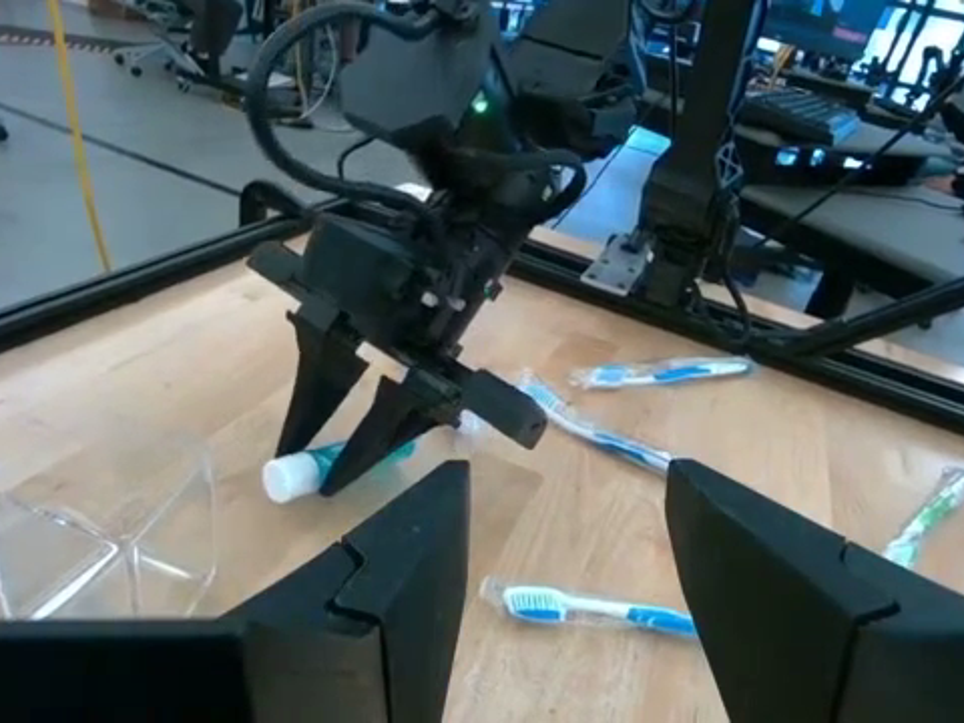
Prompt: An arm moving in from the image's right side grabs the first object it reaches horizontally. Which is it, the white cap at 292,472 or the plastic-wrapped toothbrush at 627,448?
Response: the plastic-wrapped toothbrush

Prompt: Should the operator aim the camera further left or right to push the plastic-wrapped toothbrush at 627,448 out of the frame sooner?
Response: left

Prompt: If someone wants to set a spoon beside the white cap at 292,472 on the side opposite the gripper, which side, right or left, in the camera's view should they use?
Response: left

